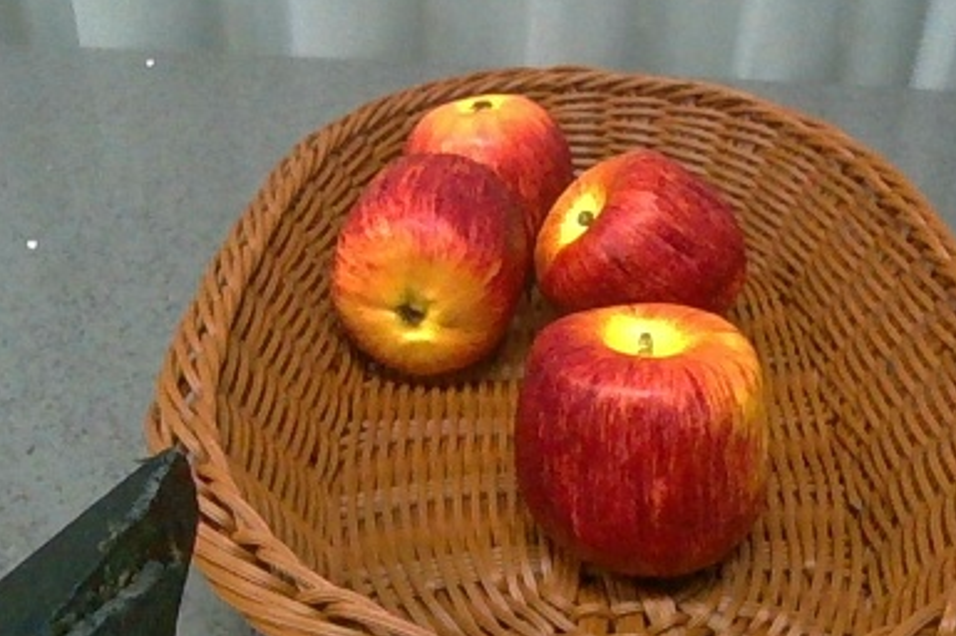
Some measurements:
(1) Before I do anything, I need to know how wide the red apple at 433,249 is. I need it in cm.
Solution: 6.0 cm
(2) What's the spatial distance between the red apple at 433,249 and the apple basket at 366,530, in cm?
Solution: 8.7 cm
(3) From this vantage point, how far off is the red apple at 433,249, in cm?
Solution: 30.9 cm
